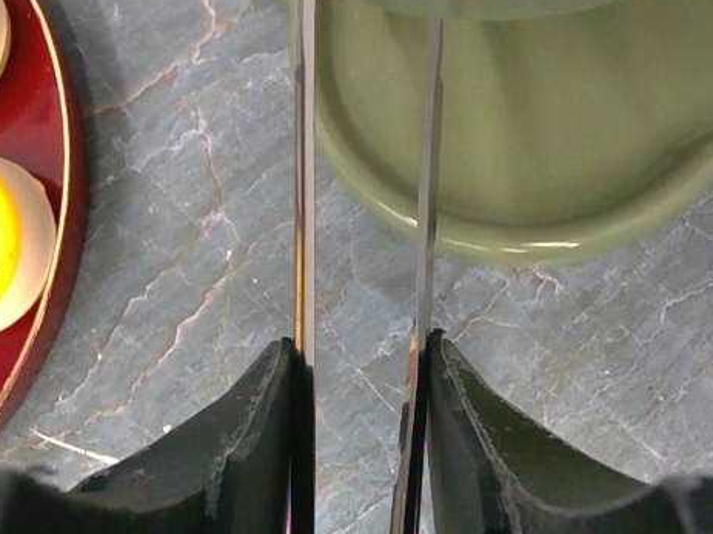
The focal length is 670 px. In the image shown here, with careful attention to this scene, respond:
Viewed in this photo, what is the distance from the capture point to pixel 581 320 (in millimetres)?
229

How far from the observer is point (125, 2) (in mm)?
275

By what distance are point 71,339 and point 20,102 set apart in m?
0.099

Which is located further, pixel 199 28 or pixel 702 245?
pixel 199 28

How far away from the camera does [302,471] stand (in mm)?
122

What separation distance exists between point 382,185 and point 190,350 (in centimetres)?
9.5

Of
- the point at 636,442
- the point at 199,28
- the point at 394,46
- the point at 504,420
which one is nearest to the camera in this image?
the point at 504,420

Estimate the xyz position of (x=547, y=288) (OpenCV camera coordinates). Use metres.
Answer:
(0.067, 0.008, 0.233)

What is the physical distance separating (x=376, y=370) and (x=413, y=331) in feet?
0.063

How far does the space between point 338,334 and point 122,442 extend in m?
0.091

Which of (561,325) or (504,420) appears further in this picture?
(561,325)

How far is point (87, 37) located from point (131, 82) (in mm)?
29

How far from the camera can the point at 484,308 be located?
23.5 centimetres

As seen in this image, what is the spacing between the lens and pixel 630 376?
0.224m

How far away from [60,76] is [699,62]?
0.226 metres

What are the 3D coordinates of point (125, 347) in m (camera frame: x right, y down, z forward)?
(-0.088, 0.031, 0.254)

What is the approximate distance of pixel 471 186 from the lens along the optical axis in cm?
23.1

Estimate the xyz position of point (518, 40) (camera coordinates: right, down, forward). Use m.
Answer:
(0.059, -0.082, 0.240)

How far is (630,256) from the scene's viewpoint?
0.752ft

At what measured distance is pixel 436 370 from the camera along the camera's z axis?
0.122m

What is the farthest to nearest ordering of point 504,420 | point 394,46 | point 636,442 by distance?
point 394,46, point 636,442, point 504,420

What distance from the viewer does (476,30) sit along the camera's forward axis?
0.799ft

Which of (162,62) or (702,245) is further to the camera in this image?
(162,62)
